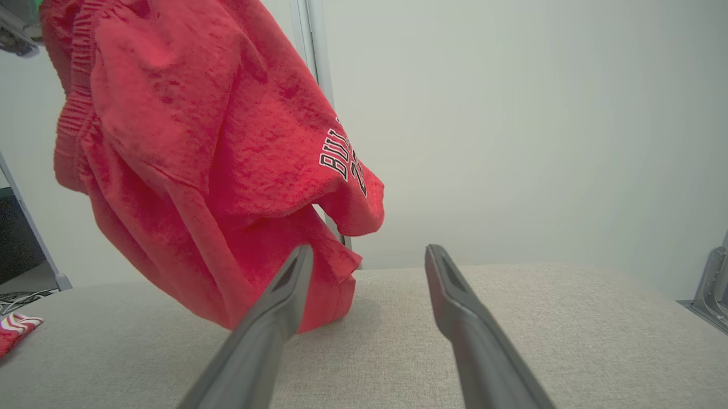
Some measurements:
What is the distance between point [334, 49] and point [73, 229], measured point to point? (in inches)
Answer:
39.5 inches
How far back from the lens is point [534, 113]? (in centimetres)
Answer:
65.0 centimetres
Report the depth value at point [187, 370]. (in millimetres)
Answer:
283 millimetres
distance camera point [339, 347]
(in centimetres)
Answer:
29.3 centimetres
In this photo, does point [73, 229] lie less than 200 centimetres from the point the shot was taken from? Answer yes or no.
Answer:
Yes
